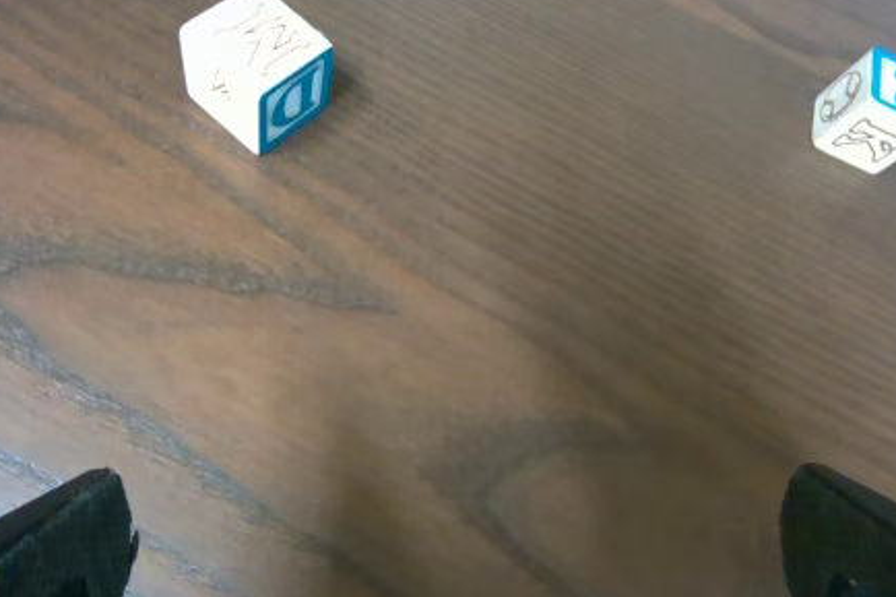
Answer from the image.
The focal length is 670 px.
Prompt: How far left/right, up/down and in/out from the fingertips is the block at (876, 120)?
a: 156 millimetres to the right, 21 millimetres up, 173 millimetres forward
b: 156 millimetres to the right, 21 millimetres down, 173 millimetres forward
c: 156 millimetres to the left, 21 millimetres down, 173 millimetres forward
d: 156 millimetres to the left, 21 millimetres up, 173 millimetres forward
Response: a: 156 millimetres to the right, 21 millimetres up, 173 millimetres forward

